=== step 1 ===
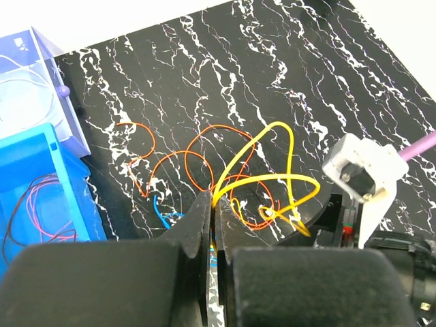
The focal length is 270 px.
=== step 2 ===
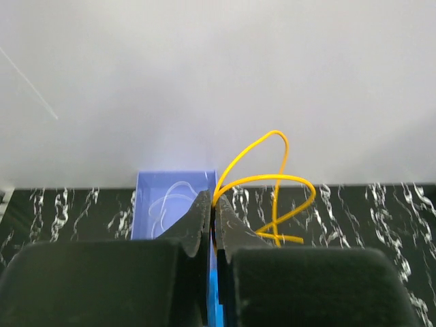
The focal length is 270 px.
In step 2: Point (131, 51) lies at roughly 33.1 centimetres from the camera.
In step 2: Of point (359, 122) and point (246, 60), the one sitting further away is point (359, 122).
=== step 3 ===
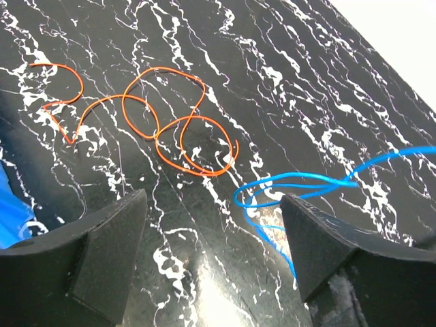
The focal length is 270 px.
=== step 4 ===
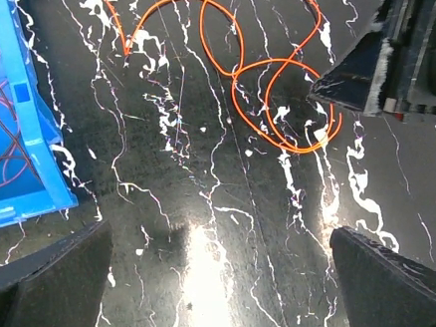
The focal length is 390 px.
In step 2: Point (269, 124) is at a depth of 46.5 centimetres.
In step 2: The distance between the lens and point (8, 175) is 54.5 centimetres.
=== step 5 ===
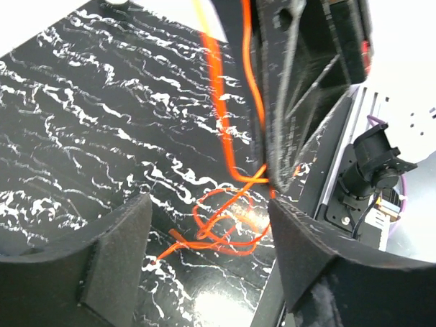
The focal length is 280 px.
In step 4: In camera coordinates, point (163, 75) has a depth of 36.9 centimetres.
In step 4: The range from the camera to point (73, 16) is 36.0 centimetres.
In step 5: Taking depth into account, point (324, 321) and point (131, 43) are 74.3 centimetres apart.
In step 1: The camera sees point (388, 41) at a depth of 58.2 centimetres.
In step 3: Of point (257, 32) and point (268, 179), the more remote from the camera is point (257, 32).
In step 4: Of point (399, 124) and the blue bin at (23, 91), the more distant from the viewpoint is point (399, 124).
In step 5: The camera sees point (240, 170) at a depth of 54.3 centimetres.
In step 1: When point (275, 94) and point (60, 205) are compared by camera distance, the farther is point (275, 94).
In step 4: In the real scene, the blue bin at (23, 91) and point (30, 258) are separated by 15.8 centimetres, point to point.
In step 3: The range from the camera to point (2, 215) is 22.8 centimetres.
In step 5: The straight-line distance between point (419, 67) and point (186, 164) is 57.6 centimetres.
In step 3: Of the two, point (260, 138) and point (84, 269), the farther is point (260, 138).
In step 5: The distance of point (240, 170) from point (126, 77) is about 33.6 centimetres.
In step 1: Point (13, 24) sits 42.4 centimetres from the camera.
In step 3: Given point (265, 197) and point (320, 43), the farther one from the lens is point (320, 43).
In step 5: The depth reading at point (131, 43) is 69.1 centimetres.
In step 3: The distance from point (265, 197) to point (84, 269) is 30.5 centimetres.
